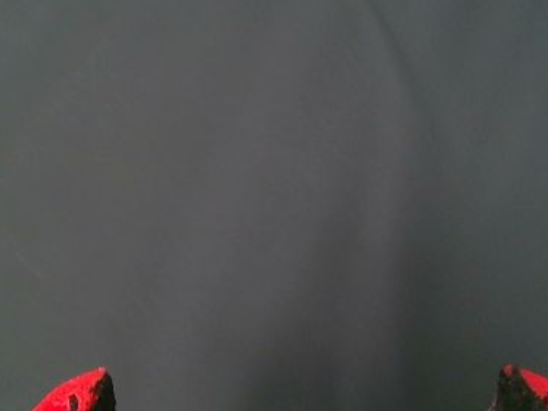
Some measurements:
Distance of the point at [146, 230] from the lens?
19.7 cm
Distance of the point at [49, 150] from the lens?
19.5 cm
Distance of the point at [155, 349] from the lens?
19.8 cm
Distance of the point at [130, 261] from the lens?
19.7 cm
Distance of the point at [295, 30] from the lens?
19.7 cm
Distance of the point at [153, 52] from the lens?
19.6 cm
